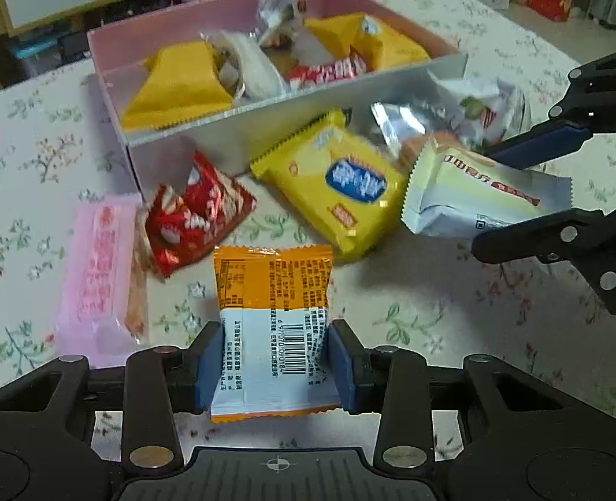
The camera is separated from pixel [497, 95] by 25 cm.
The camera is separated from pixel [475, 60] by 38 cm.
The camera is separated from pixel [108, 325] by 17 cm.
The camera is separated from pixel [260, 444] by 17 cm.
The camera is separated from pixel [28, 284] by 21 cm.
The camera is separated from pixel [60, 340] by 17 cm.
